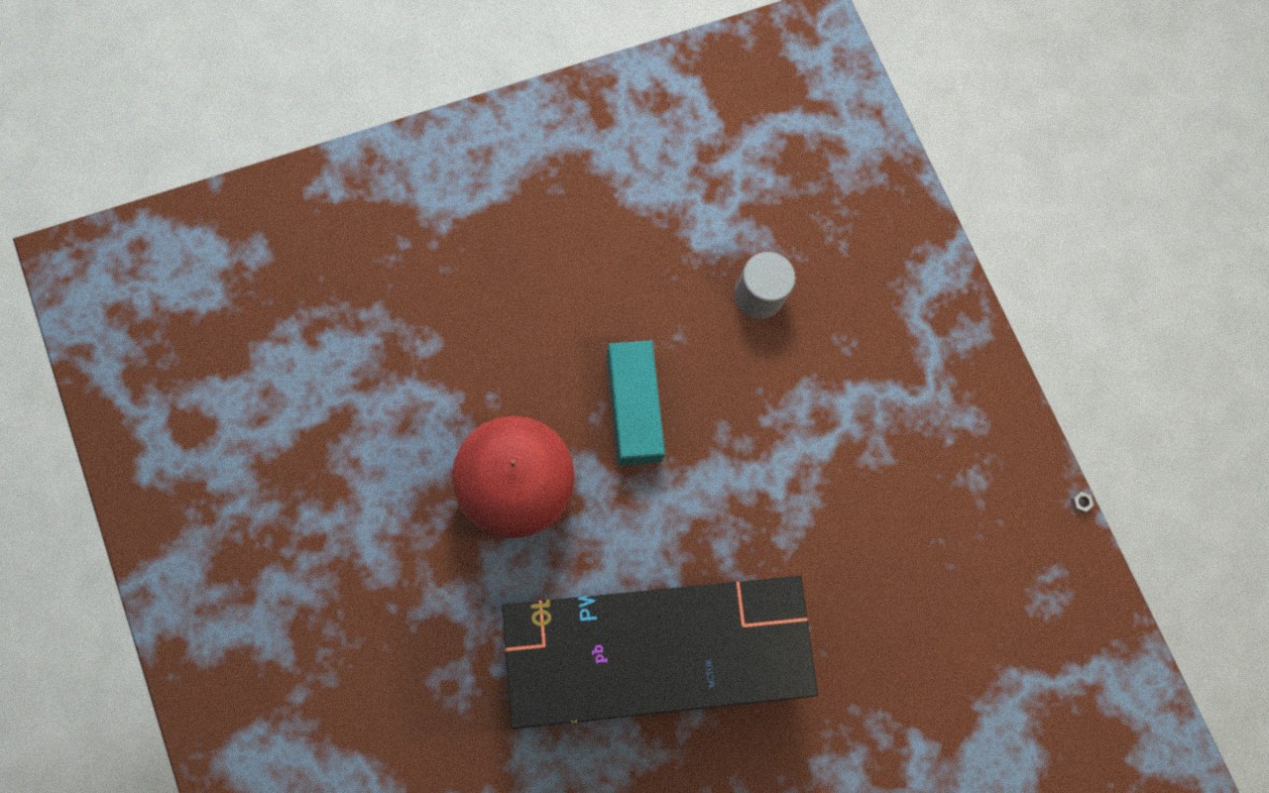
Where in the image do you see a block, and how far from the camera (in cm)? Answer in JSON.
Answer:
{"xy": [634, 403], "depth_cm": 84.3}

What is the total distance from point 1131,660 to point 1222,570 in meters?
0.892

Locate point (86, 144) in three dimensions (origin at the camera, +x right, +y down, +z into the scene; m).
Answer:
(-0.742, -0.342, 1.641)

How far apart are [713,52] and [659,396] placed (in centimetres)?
28.5

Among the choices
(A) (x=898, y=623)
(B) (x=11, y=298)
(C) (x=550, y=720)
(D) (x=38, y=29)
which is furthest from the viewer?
(D) (x=38, y=29)

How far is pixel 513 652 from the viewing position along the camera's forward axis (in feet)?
2.458

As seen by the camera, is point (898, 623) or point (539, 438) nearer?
point (539, 438)

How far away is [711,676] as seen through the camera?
0.756 metres

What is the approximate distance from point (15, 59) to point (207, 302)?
3.437ft

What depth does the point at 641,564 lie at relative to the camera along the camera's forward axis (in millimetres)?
842

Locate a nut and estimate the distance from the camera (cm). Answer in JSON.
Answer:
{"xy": [1086, 499], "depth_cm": 88.0}

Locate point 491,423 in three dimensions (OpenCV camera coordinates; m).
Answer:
(-0.094, 0.018, 0.798)

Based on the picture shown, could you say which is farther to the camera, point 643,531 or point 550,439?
point 643,531

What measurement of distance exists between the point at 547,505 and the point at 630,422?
92 mm

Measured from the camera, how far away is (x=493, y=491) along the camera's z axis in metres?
0.774

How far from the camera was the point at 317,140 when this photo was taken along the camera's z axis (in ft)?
5.490

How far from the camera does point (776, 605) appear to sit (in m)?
0.772

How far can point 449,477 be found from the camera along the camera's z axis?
2.773 ft

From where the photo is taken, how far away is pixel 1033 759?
83.1 centimetres
